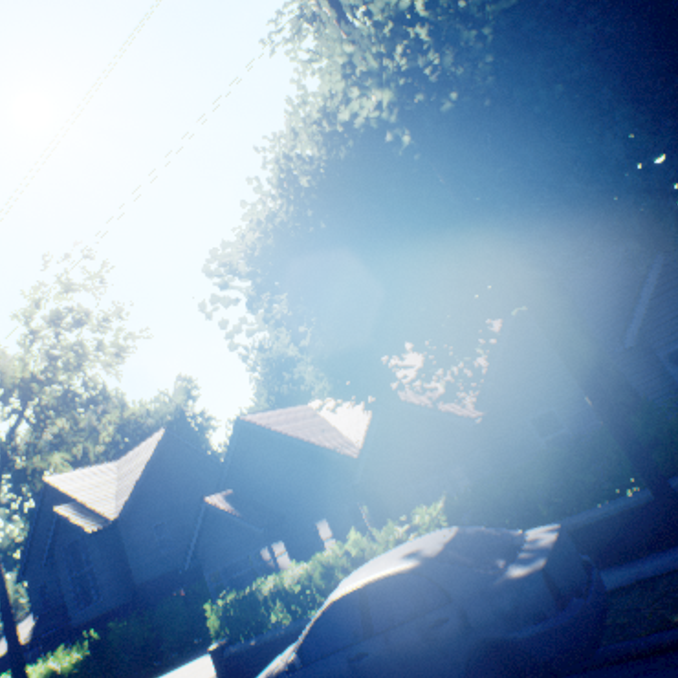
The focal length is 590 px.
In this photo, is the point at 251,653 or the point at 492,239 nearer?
the point at 492,239

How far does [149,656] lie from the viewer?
2660 cm

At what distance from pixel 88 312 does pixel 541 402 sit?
63.2 feet

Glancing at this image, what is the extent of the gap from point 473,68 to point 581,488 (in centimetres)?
700

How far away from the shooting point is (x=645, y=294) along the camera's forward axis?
17.3 m

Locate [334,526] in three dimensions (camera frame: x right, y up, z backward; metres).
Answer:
(-0.37, -7.27, -24.69)

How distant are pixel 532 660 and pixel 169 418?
68.1 meters

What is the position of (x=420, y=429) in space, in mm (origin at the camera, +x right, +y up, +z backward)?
(2654, -2968, -21378)

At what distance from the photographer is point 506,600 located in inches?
259

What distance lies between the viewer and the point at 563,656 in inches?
253

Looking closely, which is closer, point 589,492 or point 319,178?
point 589,492

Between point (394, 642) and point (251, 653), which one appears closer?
point (394, 642)

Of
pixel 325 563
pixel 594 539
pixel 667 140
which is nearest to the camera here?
pixel 667 140

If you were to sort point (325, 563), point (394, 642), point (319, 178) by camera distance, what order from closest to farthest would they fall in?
point (394, 642) → point (319, 178) → point (325, 563)

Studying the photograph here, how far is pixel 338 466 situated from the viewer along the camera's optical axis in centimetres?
2451

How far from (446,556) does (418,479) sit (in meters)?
14.5

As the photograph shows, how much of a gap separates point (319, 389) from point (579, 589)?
11.3 m

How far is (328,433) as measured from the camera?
85.9ft

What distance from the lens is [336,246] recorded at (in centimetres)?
1066

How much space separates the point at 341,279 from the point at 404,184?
2.15 m

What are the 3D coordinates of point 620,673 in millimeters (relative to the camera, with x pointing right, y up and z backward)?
(2660, -3175, -6623)

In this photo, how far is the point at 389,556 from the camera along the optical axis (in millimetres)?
7954

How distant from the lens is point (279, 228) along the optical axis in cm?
1133
